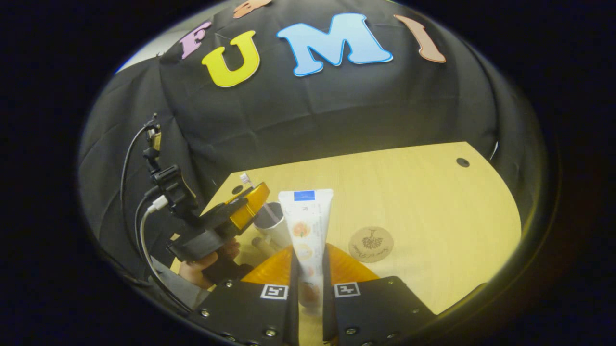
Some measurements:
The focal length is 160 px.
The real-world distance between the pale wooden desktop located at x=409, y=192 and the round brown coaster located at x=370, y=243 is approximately 18.8 cm.
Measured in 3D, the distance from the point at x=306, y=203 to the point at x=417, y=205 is 33.5 cm.
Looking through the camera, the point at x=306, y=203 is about 10.3 cm away.
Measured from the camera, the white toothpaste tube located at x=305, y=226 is 10.6 cm away.
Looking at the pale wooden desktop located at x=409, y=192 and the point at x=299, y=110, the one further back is the point at x=299, y=110.
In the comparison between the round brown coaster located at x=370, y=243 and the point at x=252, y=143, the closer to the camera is the round brown coaster located at x=370, y=243.
